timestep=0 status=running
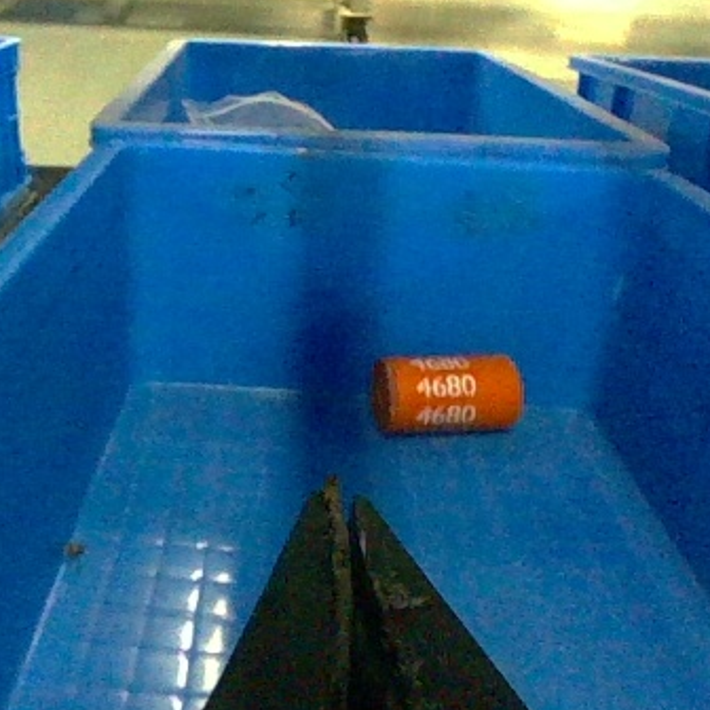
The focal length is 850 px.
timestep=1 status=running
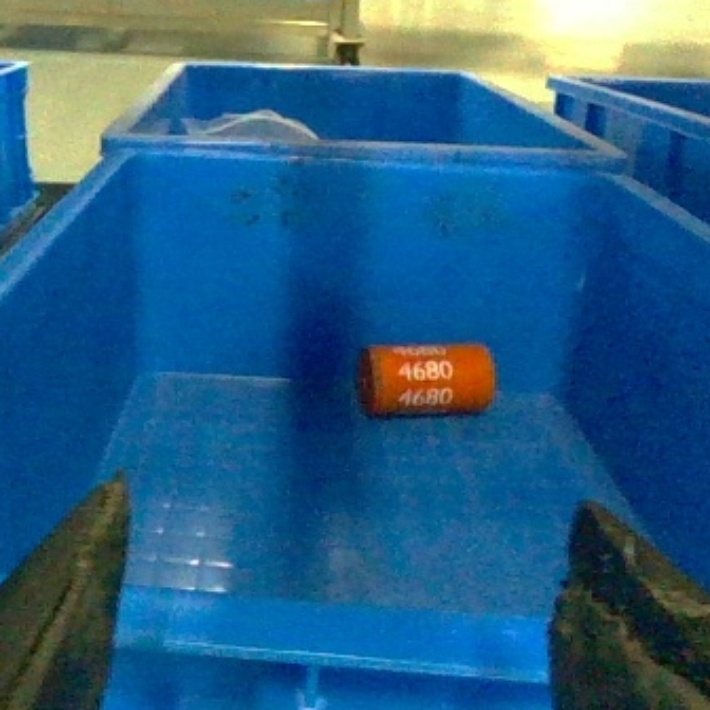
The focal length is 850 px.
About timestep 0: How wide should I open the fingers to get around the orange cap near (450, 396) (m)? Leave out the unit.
0.044

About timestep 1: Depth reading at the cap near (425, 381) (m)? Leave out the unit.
0.527

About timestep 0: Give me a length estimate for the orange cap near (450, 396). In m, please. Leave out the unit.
0.086

